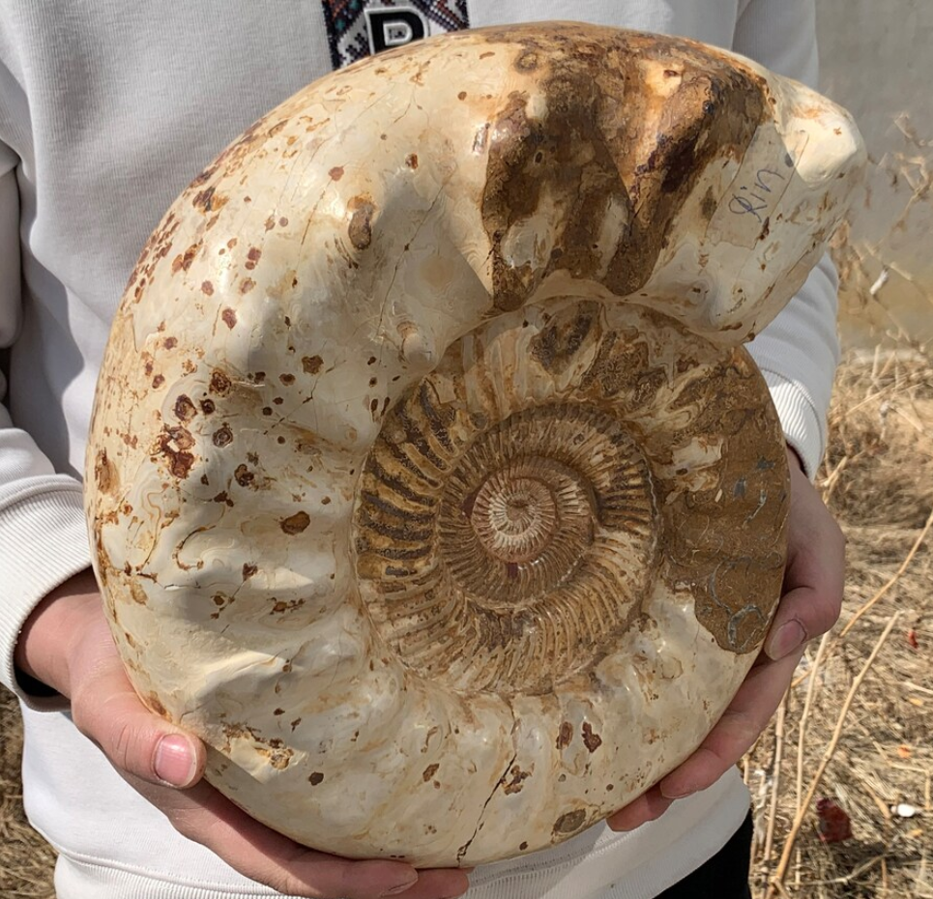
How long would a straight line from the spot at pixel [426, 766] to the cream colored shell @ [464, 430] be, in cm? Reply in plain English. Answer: That's roughly 13.1 cm.
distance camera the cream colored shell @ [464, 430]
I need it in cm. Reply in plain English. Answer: Depth: 54.9 cm.
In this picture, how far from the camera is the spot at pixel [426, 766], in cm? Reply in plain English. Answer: That's 55.6 cm.
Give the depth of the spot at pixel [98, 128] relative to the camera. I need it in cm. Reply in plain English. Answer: 59.0 cm.
